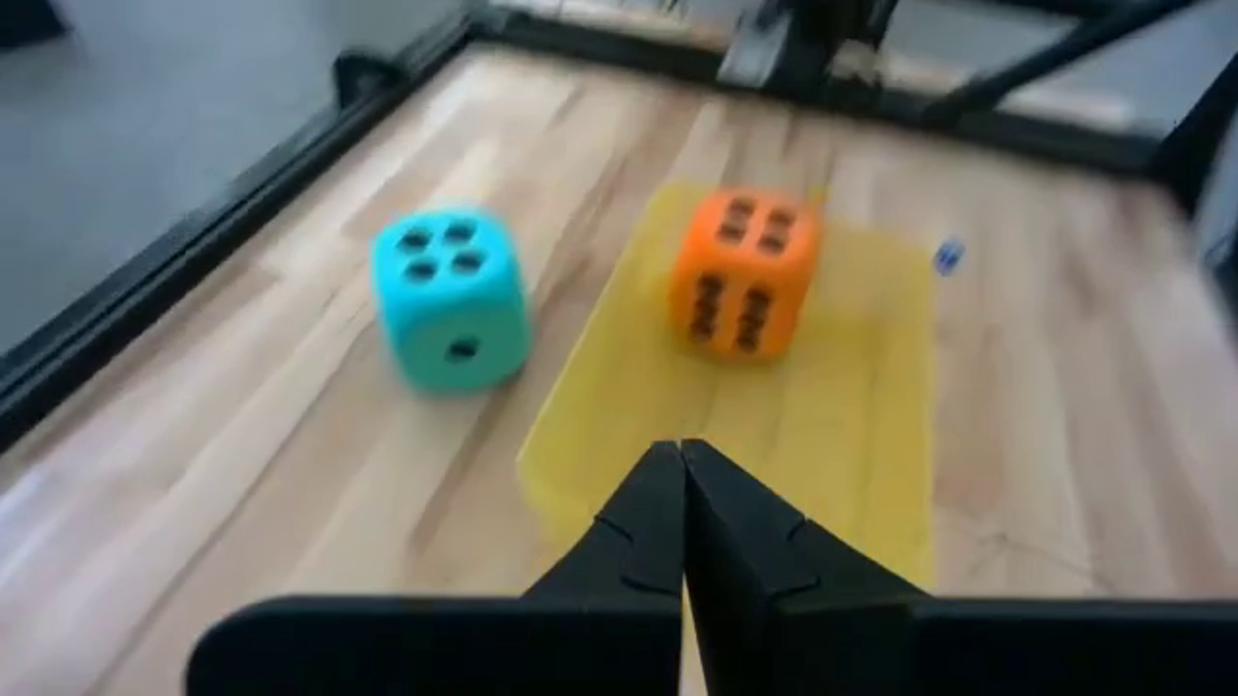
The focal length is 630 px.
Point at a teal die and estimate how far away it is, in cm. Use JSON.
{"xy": [453, 312], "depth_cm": 33.7}
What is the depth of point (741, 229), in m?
0.38
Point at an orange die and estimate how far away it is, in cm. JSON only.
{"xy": [745, 263], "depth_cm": 36.2}
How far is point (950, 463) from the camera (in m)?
0.38
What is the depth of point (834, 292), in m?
0.46
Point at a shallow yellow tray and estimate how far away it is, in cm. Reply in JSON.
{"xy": [819, 418], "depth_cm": 39.4}
